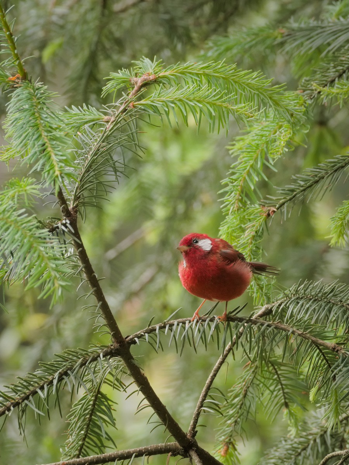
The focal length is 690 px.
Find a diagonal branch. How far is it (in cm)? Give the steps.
Location: (216, 372)
Opposite edges: (188, 435), (268, 304)
Apparent span = √((268 - 188)² + (435 - 304)²) = 153 px
True span ≈ 14.0 cm
Distance from the camera = focal length × true span / apparent span = 690 × 14.0 / 153 = 63.1 cm
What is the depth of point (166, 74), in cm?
62.5
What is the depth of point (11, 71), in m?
0.590
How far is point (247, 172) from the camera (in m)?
0.730
